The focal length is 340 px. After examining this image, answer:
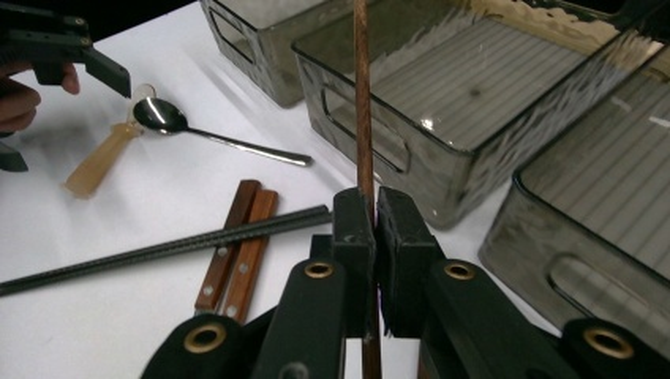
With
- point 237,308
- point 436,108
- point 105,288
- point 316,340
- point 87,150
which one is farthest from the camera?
point 87,150

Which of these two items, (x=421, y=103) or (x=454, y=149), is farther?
(x=421, y=103)

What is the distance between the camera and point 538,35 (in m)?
0.341

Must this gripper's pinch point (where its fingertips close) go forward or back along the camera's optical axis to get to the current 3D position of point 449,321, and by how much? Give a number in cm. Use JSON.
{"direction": "back", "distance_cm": 5.3}

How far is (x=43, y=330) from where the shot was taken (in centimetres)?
21.7

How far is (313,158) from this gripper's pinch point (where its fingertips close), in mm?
169

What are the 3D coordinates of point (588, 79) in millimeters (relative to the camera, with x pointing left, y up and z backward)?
(-161, 69, -216)

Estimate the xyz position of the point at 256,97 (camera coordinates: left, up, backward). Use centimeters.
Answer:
(7.6, 9.0, -33.6)

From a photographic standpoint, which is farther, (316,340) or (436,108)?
(436,108)

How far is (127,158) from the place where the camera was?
306mm

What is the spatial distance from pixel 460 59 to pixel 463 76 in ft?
0.090

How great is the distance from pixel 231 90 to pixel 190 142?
0.249 feet

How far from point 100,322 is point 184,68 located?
27.9 cm

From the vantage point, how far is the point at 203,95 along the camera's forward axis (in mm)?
350

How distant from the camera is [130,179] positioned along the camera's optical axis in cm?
29.0

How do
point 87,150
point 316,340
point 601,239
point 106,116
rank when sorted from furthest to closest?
1. point 106,116
2. point 87,150
3. point 601,239
4. point 316,340

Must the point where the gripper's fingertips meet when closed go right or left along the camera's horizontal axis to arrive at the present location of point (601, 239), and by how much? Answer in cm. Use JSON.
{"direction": "right", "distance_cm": 9.2}

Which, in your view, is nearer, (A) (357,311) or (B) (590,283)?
(A) (357,311)

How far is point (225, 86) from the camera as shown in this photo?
0.356 metres

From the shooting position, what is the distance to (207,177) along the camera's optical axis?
0.279 metres

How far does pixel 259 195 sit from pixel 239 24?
0.146 m

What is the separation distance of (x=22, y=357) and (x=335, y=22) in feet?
0.980

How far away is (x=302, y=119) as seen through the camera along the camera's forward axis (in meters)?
0.308

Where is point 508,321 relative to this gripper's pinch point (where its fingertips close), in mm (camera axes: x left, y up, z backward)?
(-19, -15, 57)

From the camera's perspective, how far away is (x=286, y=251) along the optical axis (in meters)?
0.229

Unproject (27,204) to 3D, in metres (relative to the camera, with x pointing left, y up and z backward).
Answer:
(0.258, -0.013, -0.287)
